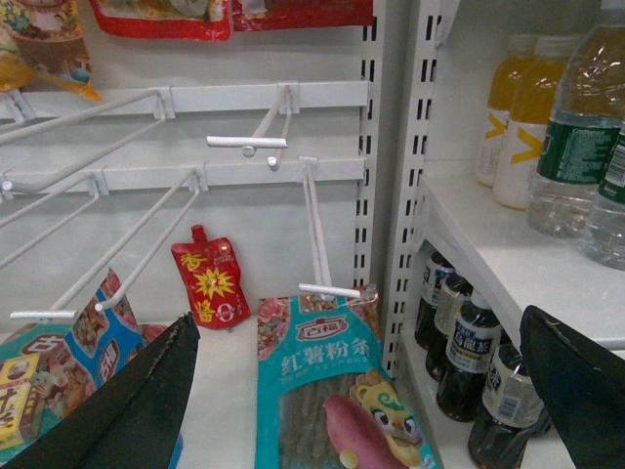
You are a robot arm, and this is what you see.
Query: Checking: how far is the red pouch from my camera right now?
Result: 609 mm.
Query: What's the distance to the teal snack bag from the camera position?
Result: 474 mm.
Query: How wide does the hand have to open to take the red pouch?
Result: 88 mm.
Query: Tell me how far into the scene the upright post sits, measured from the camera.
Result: 593 mm.
